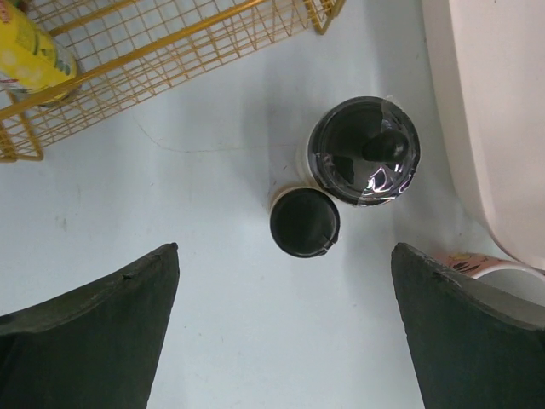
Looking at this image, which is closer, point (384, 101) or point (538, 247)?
point (384, 101)

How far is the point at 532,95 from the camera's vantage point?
0.309m

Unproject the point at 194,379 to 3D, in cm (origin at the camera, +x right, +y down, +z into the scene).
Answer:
(-6.8, 15.4, 32.4)

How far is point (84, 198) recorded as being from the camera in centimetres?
31.0

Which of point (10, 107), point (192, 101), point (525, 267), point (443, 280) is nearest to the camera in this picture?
point (443, 280)

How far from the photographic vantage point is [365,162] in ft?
0.654

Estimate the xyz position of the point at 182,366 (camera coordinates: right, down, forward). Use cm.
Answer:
(-7.8, 14.2, 32.3)

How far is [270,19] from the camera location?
11.86 inches

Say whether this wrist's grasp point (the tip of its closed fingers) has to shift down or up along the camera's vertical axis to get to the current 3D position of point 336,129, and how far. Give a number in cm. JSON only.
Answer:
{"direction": "up", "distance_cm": 6.0}

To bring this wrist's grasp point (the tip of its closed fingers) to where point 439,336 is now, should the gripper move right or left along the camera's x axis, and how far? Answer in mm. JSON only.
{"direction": "right", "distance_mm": 41}

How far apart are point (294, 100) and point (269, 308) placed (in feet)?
0.587

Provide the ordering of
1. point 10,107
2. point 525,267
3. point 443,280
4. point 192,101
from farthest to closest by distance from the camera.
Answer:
point 192,101 → point 525,267 → point 10,107 → point 443,280

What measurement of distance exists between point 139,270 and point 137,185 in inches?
8.40

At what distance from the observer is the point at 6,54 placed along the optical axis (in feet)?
0.616

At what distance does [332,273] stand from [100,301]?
251 mm

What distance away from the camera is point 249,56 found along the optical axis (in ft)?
0.997

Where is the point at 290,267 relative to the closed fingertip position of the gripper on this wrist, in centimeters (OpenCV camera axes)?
(1.1, 3.6, 16.9)

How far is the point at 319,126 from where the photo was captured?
0.668ft

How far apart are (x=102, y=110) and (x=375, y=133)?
22.6 cm

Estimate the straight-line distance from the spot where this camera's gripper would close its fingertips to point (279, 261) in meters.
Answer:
0.171

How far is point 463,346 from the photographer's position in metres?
0.085

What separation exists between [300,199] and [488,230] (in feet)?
0.450

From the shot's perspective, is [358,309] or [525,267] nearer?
[525,267]

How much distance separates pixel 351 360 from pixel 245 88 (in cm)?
25.5

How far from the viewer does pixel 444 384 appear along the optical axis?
0.097 m

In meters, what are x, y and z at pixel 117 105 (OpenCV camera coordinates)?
(-0.127, -0.081, 0.305)

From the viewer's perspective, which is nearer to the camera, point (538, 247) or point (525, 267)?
point (525, 267)
